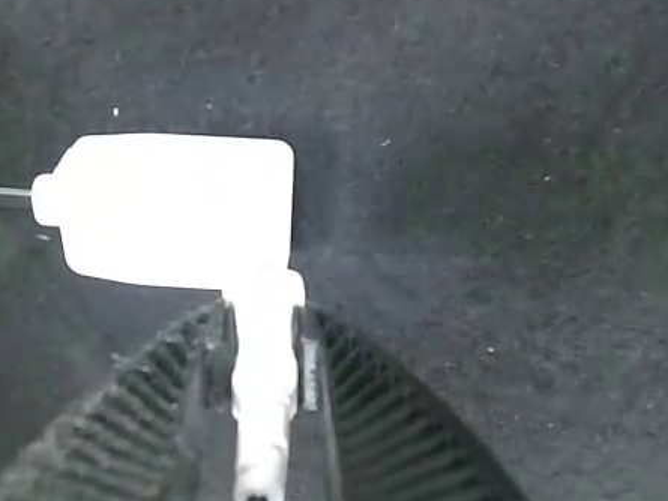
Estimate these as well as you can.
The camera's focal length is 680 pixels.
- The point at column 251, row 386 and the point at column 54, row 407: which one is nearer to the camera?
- The point at column 251, row 386
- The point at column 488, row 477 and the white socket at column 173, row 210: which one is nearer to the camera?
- The point at column 488, row 477
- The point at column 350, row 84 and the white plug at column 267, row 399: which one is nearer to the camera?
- The white plug at column 267, row 399
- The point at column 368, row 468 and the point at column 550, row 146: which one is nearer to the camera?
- The point at column 368, row 468
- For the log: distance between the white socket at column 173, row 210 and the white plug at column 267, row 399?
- 4.8 centimetres
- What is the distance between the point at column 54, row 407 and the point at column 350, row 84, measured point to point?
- 12.4 centimetres
